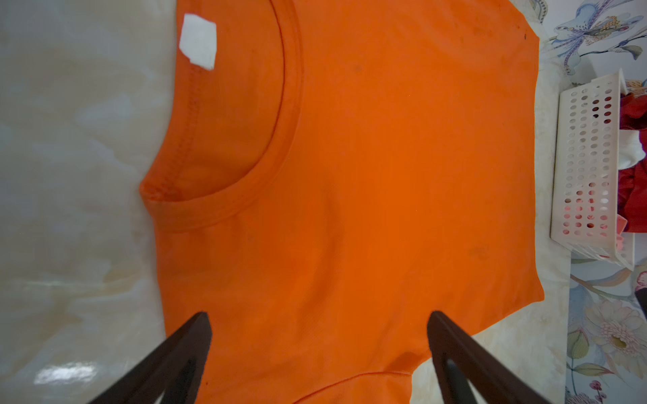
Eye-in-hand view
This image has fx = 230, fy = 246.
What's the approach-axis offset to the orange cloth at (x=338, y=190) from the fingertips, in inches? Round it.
4 in

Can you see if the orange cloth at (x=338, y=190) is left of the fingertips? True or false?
False

